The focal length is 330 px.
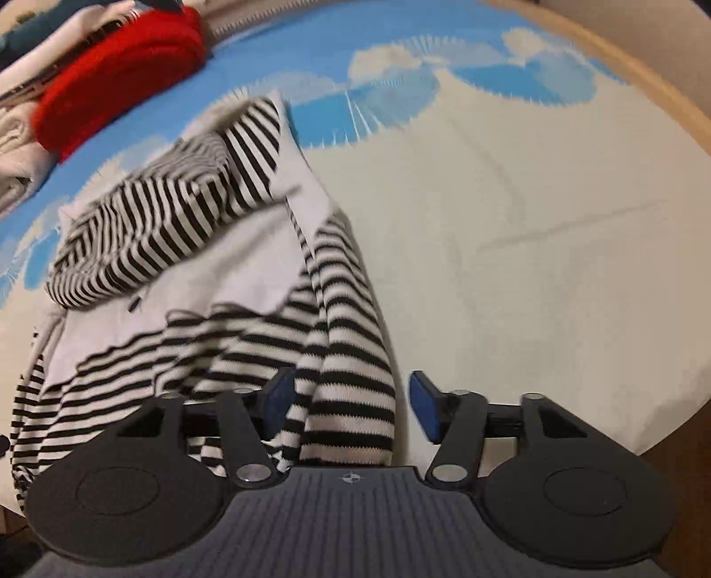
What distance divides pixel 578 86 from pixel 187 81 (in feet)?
2.810

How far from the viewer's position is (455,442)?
0.223 ft

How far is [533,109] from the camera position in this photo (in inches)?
12.68

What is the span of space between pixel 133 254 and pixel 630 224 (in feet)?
1.550

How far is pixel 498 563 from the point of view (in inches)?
1.31

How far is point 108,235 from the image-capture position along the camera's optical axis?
1.018ft

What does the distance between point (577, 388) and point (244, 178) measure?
343 millimetres

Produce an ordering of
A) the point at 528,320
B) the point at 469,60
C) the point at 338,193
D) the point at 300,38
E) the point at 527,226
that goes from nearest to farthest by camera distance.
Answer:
the point at 528,320 < the point at 527,226 < the point at 338,193 < the point at 469,60 < the point at 300,38

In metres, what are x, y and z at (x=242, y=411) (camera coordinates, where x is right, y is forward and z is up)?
(-0.030, 0.082, -0.030)

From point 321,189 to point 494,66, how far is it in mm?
370

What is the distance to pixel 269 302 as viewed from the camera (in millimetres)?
244

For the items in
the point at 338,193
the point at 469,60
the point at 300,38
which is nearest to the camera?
the point at 338,193

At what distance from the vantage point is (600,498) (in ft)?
0.132

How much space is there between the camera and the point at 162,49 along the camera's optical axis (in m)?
0.560

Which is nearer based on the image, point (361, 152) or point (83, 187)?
point (361, 152)

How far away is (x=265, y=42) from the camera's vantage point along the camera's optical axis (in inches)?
25.78

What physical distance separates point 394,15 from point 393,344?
31.96 inches

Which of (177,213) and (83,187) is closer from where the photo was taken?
(177,213)

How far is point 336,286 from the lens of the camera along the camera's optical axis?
0.203 meters

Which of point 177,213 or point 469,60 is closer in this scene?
point 177,213

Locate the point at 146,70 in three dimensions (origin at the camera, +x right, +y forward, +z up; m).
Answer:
(-0.543, 0.585, 0.593)

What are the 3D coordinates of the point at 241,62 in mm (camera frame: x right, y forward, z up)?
(-267, 605, 554)

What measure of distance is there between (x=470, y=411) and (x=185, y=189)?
0.313 m
